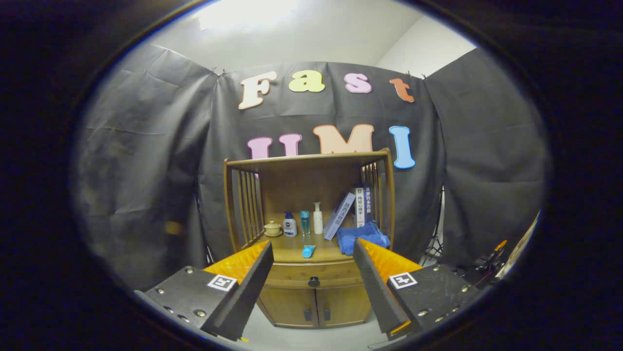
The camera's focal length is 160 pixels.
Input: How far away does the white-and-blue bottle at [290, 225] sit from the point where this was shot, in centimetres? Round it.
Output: Approx. 75 cm
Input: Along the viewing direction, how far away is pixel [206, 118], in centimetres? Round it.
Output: Approx. 80 cm
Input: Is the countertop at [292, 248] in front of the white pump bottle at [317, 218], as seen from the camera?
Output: Yes
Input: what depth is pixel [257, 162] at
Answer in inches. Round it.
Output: Approx. 21 in
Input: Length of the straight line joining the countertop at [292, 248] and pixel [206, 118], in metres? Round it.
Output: Approx. 1.03 m
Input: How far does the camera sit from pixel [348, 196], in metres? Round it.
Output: Approx. 0.67 m
